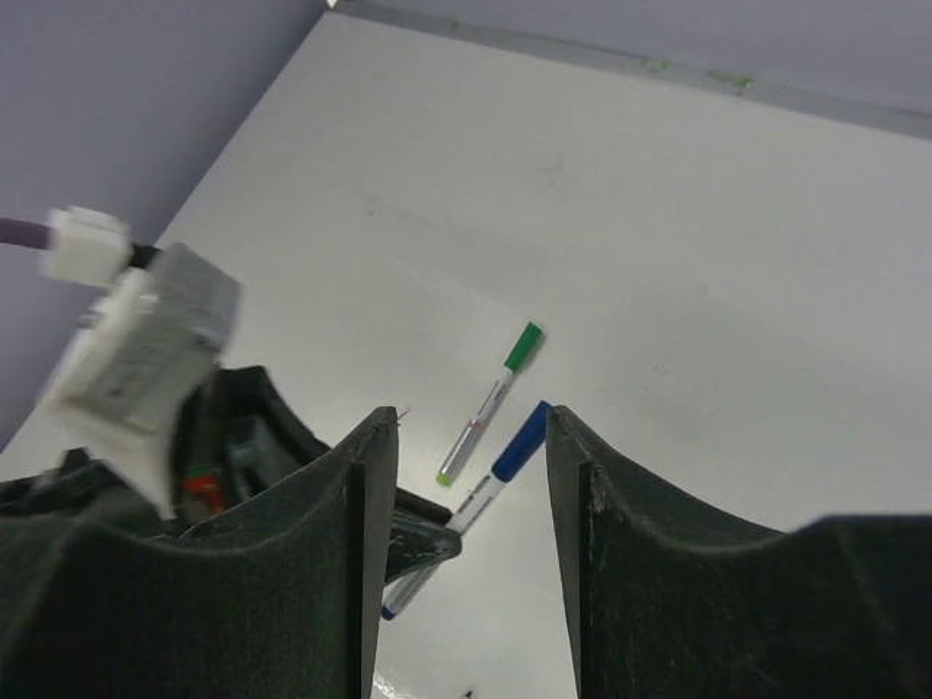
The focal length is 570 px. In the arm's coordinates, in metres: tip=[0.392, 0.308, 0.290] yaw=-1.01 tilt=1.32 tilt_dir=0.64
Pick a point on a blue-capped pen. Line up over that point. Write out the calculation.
Blue-capped pen: at (488, 490)
Where the gripper would land: (592, 534)
Offset right in the picture: about -0.028 m
Offset up in the picture: about 0.003 m
Picture right, in the arm's axes = (cos(yaw), sin(yaw)) = (cos(-1.01), sin(-1.01)) = (0.532, -0.847)
Picture up, in the arm's axes = (-sin(yaw), cos(yaw)) = (0.847, 0.532)
Move = offset right * picture right + offset up * picture up = -0.028 * (0.532, -0.847) + 0.003 * (0.847, 0.532) = (-0.012, 0.025) m
Goal = tip + move = (0.392, 0.308) + (-0.012, 0.025) = (0.380, 0.333) m
Length of the move = sqrt((-0.012)^2 + 0.025^2) = 0.028 m
Lined up before the move (within 0.02 m)? 0.028 >= 0.02, so no
